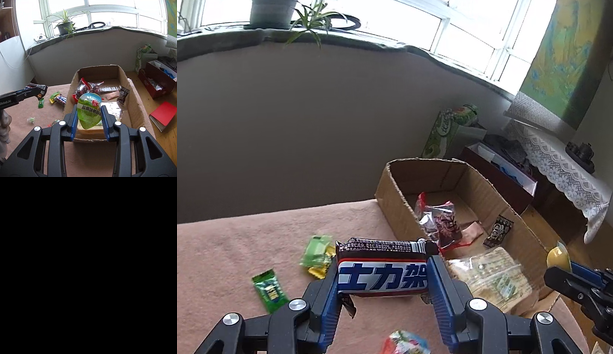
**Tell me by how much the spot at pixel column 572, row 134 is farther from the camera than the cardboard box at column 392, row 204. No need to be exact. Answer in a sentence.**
The spot at pixel column 572, row 134 sits 144 cm further back.

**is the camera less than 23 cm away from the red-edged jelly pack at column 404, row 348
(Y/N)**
Y

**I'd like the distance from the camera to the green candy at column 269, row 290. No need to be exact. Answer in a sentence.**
The camera is 17 cm from the green candy at column 269, row 290.

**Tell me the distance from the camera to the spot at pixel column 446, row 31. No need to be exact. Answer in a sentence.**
The spot at pixel column 446, row 31 sits about 144 cm away.

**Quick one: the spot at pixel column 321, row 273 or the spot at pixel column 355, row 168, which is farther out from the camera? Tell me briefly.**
The spot at pixel column 355, row 168.

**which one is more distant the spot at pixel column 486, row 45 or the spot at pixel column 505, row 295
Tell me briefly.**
Probably the spot at pixel column 486, row 45.

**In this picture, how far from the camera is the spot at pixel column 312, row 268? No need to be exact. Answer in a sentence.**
The camera is 21 cm from the spot at pixel column 312, row 268.

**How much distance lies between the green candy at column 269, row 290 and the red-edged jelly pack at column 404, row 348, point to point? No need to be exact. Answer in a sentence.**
The distance is about 14 cm.

